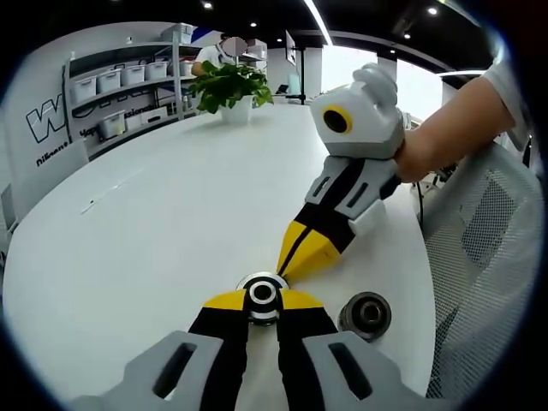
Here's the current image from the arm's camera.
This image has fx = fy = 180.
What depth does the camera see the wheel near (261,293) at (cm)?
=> 12.5 cm
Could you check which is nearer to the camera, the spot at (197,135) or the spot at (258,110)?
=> The spot at (197,135)
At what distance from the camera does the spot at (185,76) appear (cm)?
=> 178.4 cm
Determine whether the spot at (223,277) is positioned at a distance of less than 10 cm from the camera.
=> No
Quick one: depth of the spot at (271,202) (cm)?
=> 24.7 cm
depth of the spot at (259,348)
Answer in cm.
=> 10.2 cm
